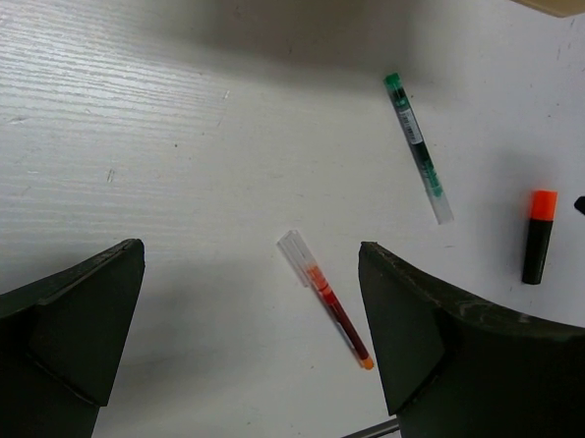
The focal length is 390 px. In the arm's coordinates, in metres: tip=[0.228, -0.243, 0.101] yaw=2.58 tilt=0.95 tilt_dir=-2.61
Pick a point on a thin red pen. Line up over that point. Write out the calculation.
Thin red pen: pixel (327, 301)
Going straight down, the gripper lands at: (172, 224)
Gap right in the image: about 0.113 m
Gap up in the image: about -0.063 m
Image right, in the arm's axes = (cos(yaw), sin(yaw)) = (cos(2.58), sin(2.58)) = (-0.846, 0.533)
Image up, in the arm's axes = (-sin(yaw), cos(yaw)) = (-0.533, -0.846)
Move = gap right * image right + gap up * image up = 0.113 * (-0.846, 0.533) + (-0.063) * (-0.533, -0.846) = (-0.062, 0.114) m
Target = tip + move = (0.228, -0.243) + (-0.062, 0.114) = (0.166, -0.129) m
Distance to move = sqrt((-0.062)^2 + 0.114^2) = 0.130 m
Lined up already (within 0.02 m)? 0.130 >= 0.02, so no
